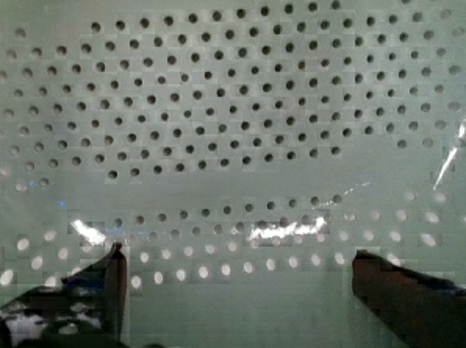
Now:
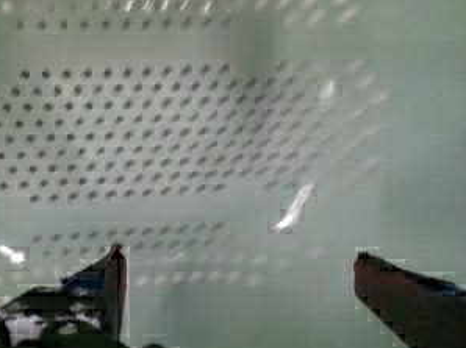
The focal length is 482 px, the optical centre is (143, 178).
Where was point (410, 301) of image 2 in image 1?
on the gripper
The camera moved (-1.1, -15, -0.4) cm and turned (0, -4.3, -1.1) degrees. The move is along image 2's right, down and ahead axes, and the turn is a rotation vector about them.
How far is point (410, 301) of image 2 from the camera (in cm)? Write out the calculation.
Same point in image 1: it moves with the camera, so can't triangulate
Depth ~ 13.8 cm
